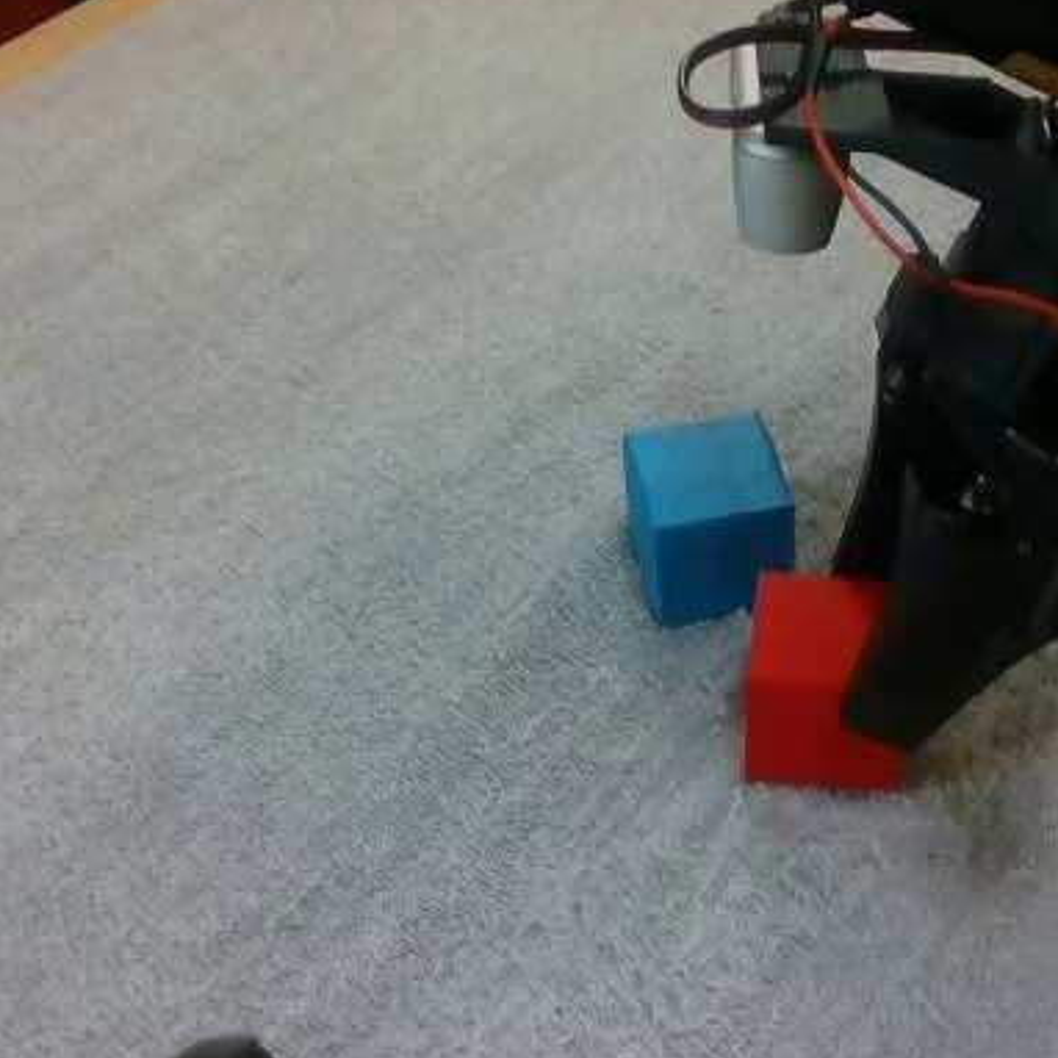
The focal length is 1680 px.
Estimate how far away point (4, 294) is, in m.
0.58
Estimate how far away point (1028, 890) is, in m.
0.40
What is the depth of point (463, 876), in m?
0.40
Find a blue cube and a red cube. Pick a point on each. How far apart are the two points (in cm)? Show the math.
Blue cube: pixel (710, 499), depth ≈ 44.2 cm
Red cube: pixel (812, 624), depth ≈ 41.3 cm
Difference across the image ≈ 4.2 cm
Depth difference = 44.2 - 41.3 = 2.9 cm
Straight-line distance = √(difference across the image² + depth difference²) = √(4.2² + 2.9²) = 5.1 cm
